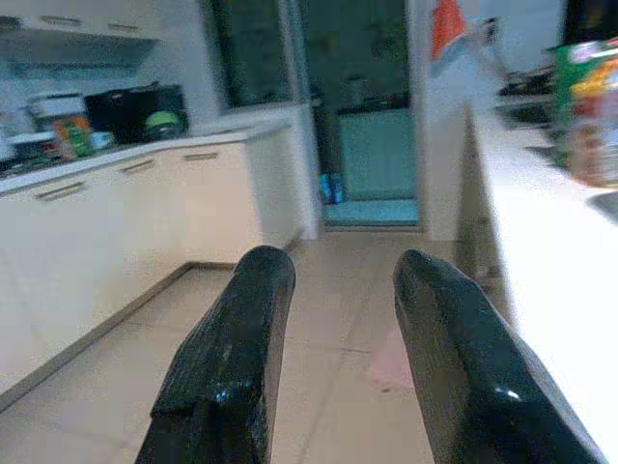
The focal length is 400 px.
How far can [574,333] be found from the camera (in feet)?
0.77

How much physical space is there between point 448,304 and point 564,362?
0.629ft

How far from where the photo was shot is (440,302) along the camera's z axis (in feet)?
0.24

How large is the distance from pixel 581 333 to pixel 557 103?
419mm

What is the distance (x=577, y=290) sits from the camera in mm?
273

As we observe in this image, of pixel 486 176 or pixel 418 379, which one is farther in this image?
pixel 486 176

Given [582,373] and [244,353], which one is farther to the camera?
[582,373]

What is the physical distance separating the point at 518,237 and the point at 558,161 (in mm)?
247

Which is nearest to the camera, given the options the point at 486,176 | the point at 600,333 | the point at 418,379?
the point at 418,379

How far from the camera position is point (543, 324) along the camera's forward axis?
24.7cm

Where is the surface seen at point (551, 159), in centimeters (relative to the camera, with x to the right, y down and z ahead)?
(36.7, -10.8, 59.1)

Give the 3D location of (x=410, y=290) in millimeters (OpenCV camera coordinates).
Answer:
(23, 14, 90)

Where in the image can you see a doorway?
(373, 126)

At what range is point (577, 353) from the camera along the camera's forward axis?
8.61 inches

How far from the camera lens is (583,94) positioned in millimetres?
434

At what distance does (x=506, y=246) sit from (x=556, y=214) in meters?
0.10

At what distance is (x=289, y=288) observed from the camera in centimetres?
9.8

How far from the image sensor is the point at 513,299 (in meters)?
0.28
